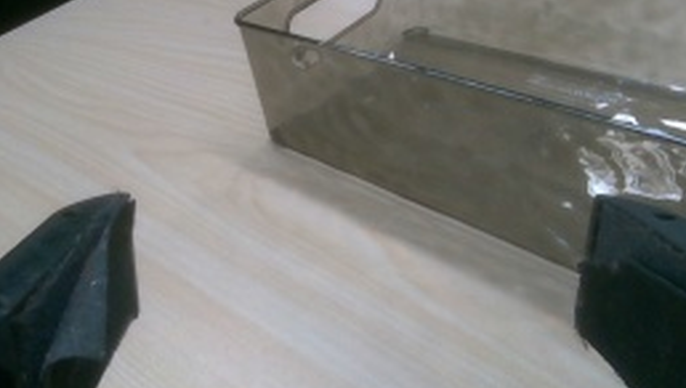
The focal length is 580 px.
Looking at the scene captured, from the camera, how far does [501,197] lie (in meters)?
0.237

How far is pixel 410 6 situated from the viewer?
392mm

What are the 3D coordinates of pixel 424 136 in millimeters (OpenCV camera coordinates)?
(33, -24, 243)

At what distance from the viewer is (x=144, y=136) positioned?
0.354m

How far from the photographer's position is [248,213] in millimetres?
289

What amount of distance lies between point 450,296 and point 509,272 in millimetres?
27

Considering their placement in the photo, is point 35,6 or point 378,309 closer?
point 378,309

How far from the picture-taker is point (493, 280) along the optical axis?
0.241 meters

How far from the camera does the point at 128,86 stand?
406mm

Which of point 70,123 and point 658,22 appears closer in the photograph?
point 658,22

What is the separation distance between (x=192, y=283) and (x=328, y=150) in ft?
0.313

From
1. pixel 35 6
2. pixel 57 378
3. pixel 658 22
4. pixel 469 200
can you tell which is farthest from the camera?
pixel 35 6

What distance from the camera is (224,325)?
0.240m

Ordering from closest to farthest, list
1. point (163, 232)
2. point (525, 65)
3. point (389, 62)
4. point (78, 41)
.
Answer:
point (389, 62), point (163, 232), point (525, 65), point (78, 41)

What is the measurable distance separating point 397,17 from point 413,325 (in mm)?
231

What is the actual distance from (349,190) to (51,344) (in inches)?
9.01

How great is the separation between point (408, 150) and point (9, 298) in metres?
0.205

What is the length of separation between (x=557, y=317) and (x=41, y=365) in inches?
7.84

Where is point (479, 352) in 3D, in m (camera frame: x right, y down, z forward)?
(0.050, 0.058, 0.218)

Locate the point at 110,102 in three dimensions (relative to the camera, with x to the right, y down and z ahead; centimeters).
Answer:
(-16.3, -6.4, 39.2)

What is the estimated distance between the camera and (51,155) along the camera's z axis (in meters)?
0.352

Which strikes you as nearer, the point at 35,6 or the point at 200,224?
the point at 200,224

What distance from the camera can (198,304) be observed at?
25.1 cm
